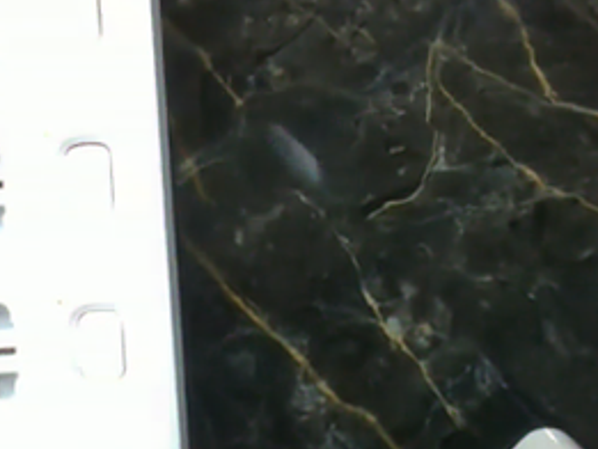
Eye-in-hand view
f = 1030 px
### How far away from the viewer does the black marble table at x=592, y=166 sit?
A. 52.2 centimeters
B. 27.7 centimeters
B. 27.7 centimeters

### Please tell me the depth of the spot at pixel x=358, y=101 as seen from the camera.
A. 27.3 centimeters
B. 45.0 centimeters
A. 27.3 centimeters

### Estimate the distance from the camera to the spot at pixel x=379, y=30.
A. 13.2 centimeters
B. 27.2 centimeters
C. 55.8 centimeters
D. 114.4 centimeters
B. 27.2 centimeters

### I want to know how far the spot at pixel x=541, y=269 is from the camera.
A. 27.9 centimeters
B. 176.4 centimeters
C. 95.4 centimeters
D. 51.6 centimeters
A. 27.9 centimeters

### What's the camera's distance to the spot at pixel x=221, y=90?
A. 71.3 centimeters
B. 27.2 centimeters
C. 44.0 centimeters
B. 27.2 centimeters

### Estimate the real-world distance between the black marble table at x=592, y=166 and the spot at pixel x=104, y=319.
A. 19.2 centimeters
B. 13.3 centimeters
B. 13.3 centimeters

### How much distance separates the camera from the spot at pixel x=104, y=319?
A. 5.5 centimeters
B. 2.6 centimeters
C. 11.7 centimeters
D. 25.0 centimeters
D. 25.0 centimeters

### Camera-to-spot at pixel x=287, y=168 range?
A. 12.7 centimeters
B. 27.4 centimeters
B. 27.4 centimeters

